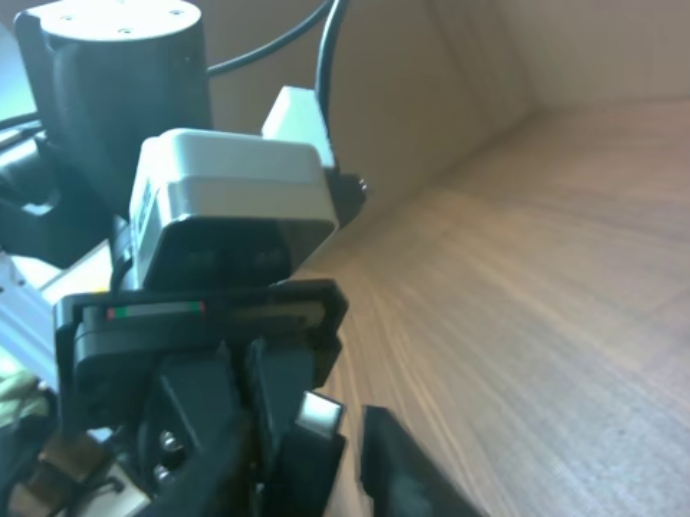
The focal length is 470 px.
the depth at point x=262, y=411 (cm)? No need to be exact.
~14 cm
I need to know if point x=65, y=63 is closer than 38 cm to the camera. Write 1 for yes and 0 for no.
1
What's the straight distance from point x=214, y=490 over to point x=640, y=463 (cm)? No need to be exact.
~35 cm
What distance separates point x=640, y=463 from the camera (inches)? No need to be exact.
~12 in
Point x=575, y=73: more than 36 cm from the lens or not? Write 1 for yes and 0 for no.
1
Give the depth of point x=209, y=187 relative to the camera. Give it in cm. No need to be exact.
~10 cm
